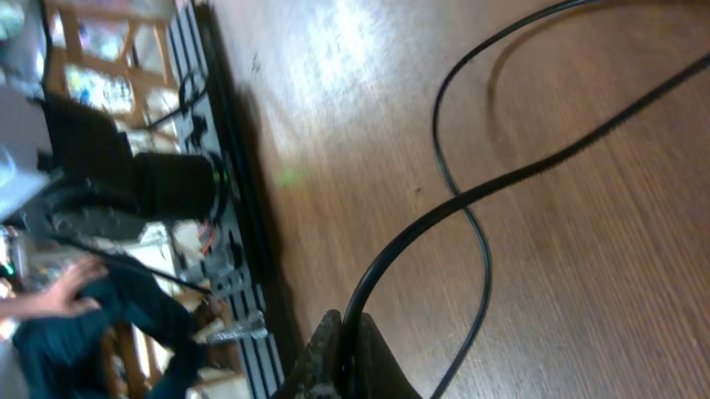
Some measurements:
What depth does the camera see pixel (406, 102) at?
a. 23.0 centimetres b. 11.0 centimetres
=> a
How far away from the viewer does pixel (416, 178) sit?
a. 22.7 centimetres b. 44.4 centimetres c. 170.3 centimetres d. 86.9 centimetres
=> a
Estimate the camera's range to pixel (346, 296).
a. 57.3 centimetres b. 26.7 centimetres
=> b
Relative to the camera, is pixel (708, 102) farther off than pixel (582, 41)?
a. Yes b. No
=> b
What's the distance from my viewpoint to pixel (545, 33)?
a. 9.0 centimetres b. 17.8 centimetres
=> b
